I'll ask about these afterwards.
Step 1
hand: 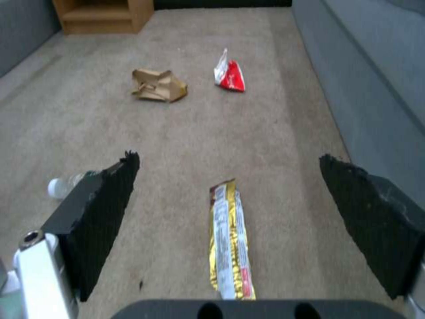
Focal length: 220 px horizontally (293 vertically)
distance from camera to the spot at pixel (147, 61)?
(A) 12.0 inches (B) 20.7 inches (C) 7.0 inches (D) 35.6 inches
D
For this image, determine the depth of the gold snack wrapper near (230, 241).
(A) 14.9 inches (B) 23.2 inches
A
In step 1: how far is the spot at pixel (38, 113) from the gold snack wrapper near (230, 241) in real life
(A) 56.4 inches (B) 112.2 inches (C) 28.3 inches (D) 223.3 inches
C
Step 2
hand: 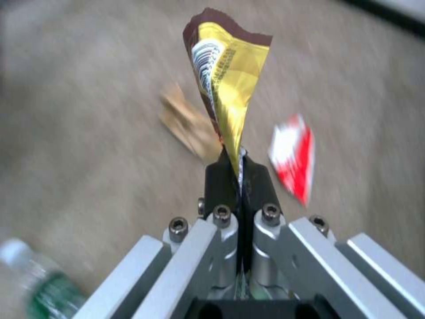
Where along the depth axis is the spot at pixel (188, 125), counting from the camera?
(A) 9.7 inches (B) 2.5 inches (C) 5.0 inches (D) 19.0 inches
D
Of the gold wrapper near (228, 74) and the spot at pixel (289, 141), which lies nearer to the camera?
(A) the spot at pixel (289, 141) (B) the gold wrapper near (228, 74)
B
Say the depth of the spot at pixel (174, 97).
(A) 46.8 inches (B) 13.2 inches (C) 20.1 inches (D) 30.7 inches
C
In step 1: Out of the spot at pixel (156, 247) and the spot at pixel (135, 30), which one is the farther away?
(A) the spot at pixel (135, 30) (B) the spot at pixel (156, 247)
A
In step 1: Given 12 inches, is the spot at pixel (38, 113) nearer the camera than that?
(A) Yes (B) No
B
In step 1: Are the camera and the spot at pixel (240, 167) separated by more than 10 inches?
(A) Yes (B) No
A
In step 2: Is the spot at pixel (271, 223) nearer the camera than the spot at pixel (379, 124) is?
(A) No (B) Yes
B
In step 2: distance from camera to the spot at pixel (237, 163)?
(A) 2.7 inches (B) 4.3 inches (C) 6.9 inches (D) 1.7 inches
B
